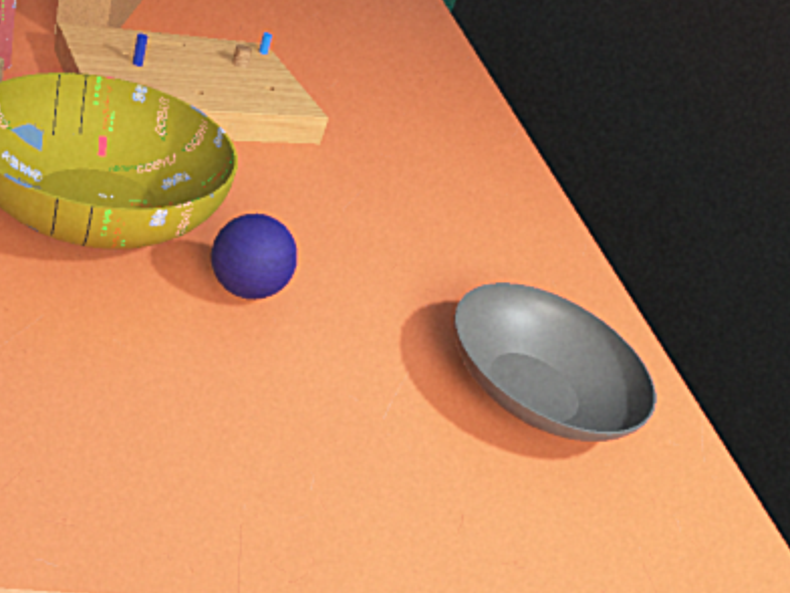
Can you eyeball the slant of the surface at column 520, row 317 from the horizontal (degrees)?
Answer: approximately 38 deg
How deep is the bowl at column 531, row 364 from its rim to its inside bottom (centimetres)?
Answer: approximately 2.5 cm
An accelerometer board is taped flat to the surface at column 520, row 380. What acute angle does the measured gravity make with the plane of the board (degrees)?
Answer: approximately 90 deg
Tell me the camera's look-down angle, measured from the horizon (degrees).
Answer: approximately 34 deg
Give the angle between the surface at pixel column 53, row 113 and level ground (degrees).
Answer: approximately 59 deg
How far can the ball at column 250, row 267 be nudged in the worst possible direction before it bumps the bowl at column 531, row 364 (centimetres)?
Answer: approximately 8.2 cm
